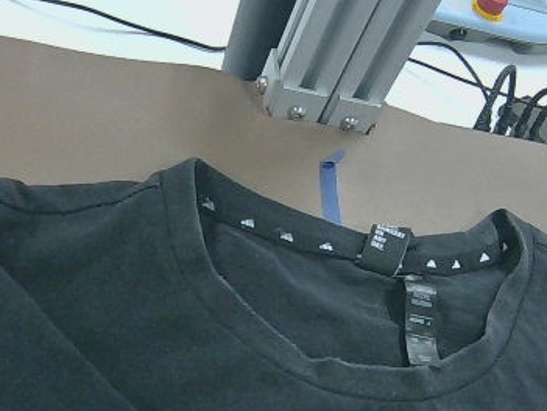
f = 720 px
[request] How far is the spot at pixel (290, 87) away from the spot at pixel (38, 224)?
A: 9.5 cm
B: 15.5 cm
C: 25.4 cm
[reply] B
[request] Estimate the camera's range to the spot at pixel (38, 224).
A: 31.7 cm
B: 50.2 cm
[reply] A
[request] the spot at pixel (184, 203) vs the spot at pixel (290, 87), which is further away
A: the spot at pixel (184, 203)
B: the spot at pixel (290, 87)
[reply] B
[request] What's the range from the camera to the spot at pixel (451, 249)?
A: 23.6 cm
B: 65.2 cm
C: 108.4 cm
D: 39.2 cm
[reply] D
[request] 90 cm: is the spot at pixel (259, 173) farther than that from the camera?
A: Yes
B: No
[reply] B
